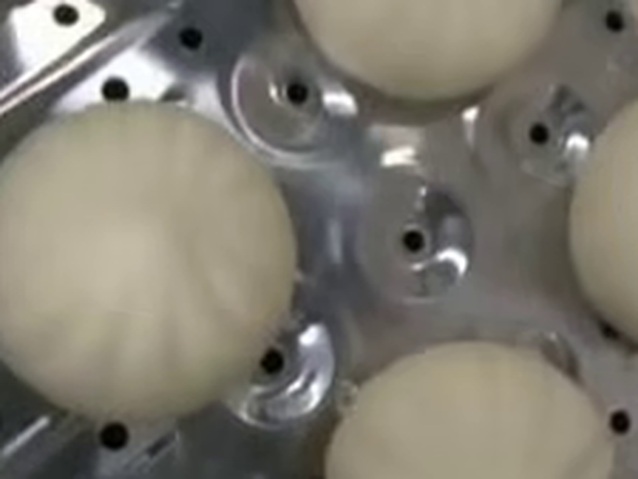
Operator: I'm trying to figure out if the perforated tray at <114, 9> or the spot at pixel <211, 355> is closer to the camera. Which? Answer in a sentence.
Robot: Comparing how far the perforated tray at <114, 9> and the spot at pixel <211, 355> are from the camera, the nearer is the spot at pixel <211, 355>.
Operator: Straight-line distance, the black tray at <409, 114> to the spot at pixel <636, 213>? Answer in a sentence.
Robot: There isn't a black tray in this view.
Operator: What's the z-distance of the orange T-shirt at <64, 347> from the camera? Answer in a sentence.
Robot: I can't spot any orange T-shirt.
Operator: Compare the depth of the spot at pixel <520, 21> and the spot at pixel <545, 128>; which is closer to the camera? Answer in a sentence.
Robot: Of the two, the spot at pixel <520, 21> and the spot at pixel <545, 128>, the one nearest the camera is the spot at pixel <520, 21>.
